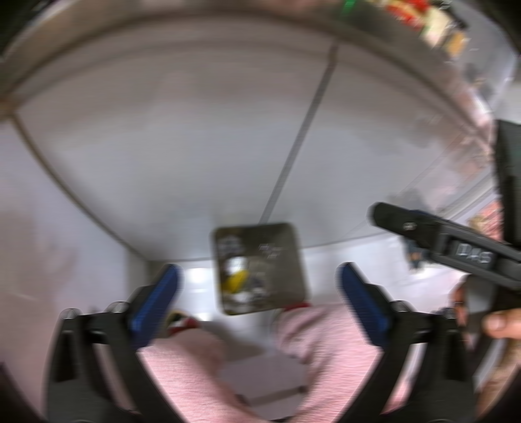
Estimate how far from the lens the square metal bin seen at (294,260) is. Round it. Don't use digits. forty-four centimetres
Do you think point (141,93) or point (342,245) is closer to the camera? point (141,93)
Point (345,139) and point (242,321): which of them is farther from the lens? point (242,321)
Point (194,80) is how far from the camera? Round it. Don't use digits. fourteen centimetres
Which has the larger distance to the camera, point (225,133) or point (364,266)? point (364,266)
